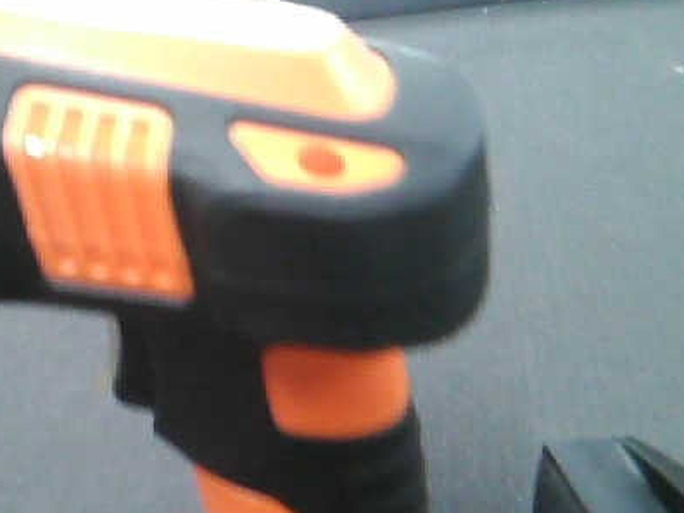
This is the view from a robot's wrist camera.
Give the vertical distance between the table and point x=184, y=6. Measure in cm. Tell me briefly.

Its height is 16.8cm.

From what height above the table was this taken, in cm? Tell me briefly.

It's 19.6cm up.

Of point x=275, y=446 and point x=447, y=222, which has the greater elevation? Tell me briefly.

Point x=447, y=222 is higher.

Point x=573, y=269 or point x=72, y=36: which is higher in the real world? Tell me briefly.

It's point x=72, y=36.

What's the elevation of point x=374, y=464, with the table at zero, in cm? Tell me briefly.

Its height is 9.5cm.

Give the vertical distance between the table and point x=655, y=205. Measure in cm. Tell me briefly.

Its height is 0.0cm.

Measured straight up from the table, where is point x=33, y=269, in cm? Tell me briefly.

Its height is 14.4cm.

